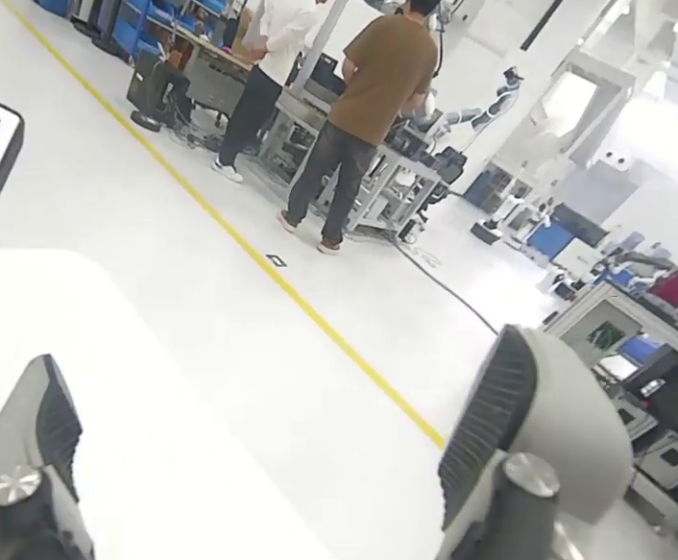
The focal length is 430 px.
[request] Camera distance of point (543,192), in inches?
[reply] approx. 258.0 in
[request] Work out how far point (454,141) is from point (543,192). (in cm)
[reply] approx. 236.6 cm
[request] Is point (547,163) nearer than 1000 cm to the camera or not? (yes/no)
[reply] yes
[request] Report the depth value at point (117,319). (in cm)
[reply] approx. 54.5 cm
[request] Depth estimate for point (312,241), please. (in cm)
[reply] approx. 346.1 cm
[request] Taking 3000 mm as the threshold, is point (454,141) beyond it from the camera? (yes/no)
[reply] yes
